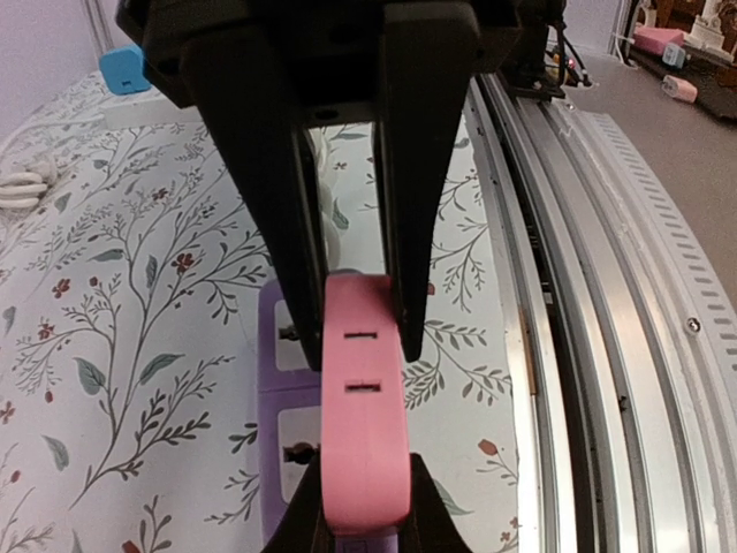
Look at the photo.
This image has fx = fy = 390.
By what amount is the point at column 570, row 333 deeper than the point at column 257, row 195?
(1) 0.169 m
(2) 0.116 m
(2)
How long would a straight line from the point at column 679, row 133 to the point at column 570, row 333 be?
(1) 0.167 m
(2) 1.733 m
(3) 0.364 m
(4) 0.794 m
(3)
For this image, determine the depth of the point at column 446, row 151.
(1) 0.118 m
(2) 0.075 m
(2)
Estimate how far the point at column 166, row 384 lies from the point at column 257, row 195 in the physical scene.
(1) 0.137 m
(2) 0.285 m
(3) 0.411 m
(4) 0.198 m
(1)
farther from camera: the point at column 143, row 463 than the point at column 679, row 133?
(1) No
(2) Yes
(1)
